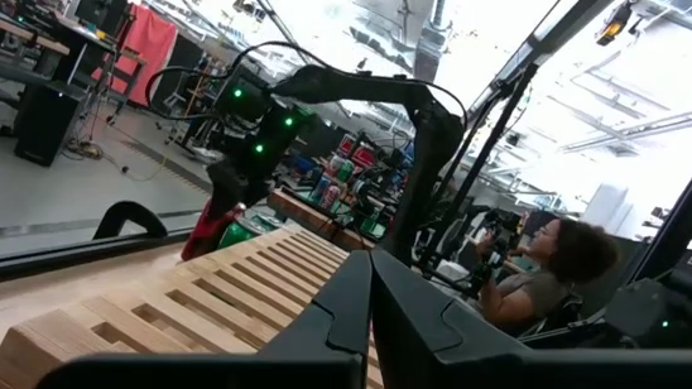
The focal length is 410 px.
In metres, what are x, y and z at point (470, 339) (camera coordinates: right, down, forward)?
(0.018, 0.021, 0.061)

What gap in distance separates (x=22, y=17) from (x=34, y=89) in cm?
67.3

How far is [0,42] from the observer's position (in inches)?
114.72

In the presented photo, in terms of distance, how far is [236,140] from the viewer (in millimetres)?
615

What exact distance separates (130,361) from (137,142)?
567.6 centimetres

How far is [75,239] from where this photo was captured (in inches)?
89.19

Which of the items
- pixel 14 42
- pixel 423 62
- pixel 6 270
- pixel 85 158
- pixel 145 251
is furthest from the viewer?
pixel 423 62

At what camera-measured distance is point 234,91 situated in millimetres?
577

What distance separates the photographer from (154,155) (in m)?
4.895

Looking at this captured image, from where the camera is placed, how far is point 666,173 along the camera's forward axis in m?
4.241

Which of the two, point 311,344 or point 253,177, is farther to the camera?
point 253,177

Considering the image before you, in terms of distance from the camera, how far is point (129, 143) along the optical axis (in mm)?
4816

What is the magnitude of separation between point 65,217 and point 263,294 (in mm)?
2744

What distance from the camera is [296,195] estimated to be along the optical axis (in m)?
1.983

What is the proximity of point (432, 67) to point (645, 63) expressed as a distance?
2185 millimetres

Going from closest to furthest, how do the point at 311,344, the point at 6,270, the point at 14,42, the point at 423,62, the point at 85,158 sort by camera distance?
the point at 311,344, the point at 6,270, the point at 14,42, the point at 85,158, the point at 423,62

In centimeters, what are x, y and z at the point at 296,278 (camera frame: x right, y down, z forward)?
(-4.0, 6.7, 32.4)

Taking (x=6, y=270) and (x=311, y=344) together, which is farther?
(x=6, y=270)

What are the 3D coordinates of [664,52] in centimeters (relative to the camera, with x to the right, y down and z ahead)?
(252.4, -112.5, 329.2)

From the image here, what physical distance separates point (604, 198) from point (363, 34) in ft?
11.153

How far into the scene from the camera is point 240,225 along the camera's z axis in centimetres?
57.0

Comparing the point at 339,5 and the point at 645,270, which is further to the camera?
the point at 339,5

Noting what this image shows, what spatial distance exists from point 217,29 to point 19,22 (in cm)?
252.0
